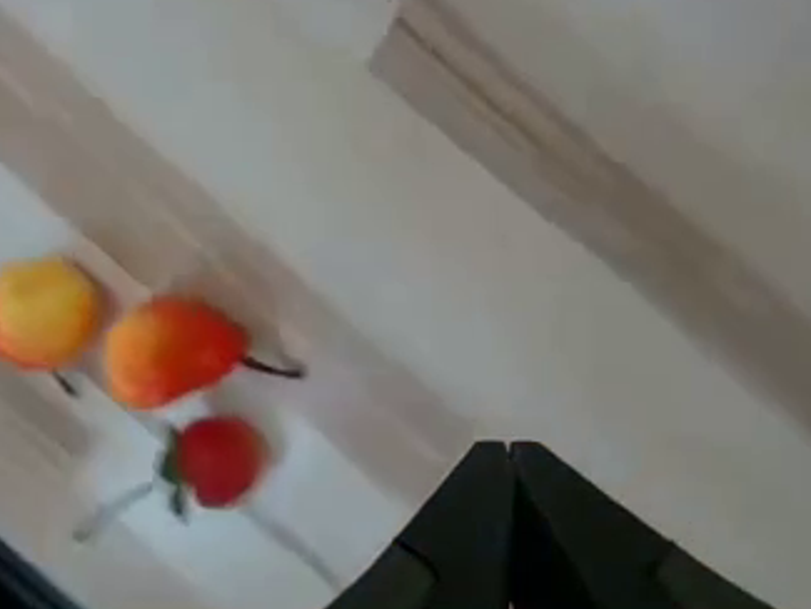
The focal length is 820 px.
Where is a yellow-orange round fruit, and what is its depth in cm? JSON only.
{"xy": [41, 303], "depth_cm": 21.8}
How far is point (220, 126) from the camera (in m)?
0.198
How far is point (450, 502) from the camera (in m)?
0.084
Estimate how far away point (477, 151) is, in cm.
17.7
